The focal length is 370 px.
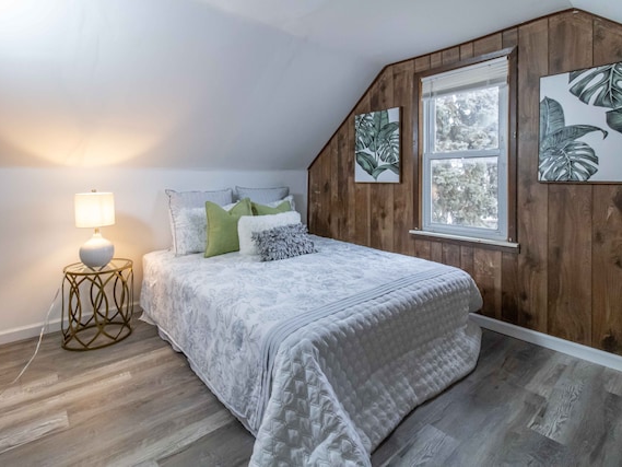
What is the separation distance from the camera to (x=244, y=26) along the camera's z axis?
2.37 meters

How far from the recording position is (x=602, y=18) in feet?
6.98

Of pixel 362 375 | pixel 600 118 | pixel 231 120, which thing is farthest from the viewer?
pixel 231 120

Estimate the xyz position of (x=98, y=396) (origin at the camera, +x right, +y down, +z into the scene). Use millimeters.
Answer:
(-1139, 875, 2008)

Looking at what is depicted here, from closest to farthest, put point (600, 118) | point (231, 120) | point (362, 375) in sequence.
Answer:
point (362, 375) < point (600, 118) < point (231, 120)

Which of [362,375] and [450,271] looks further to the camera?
[450,271]

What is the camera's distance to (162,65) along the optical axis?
2.39 metres

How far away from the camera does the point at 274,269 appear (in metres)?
2.41

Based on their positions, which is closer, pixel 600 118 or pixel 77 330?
pixel 600 118

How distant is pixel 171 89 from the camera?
8.50ft

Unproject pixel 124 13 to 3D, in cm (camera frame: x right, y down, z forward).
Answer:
(-100, -117, 199)

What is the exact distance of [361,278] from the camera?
85.6 inches

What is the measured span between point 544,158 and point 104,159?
3.13m

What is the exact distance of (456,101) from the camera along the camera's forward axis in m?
2.93

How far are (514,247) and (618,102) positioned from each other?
1.03 metres

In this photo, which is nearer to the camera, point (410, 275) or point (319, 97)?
point (410, 275)

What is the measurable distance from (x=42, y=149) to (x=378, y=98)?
2715mm

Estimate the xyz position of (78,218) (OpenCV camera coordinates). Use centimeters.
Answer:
(-156, -10, 251)

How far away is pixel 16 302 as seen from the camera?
8.78ft

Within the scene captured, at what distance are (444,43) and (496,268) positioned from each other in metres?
1.73

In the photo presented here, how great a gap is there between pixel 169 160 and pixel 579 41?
3005mm

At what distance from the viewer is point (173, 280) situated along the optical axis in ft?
8.18

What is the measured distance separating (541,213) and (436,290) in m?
1.02
